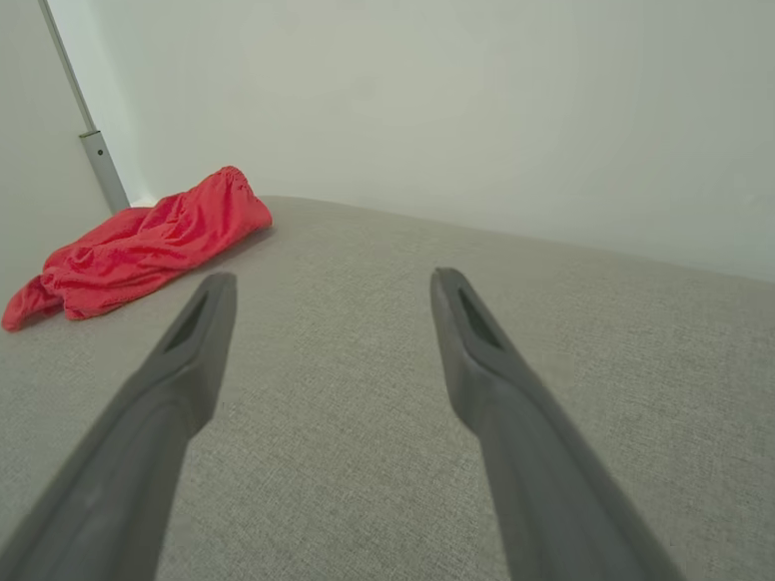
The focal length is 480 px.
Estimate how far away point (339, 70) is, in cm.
68.4
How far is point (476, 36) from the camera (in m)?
0.544
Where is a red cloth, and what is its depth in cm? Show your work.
Location: (157, 241)
Endpoints: (3, 327), (249, 188)
Apparent size = √((249 − 3)² + (327 − 188)²) = 283 px
Physical size ≈ 26.0 cm
Depth = focal length × physical size ÷ apparent size = 480 × 26.0 ÷ 283 = 44.1 cm
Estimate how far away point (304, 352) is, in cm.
32.1
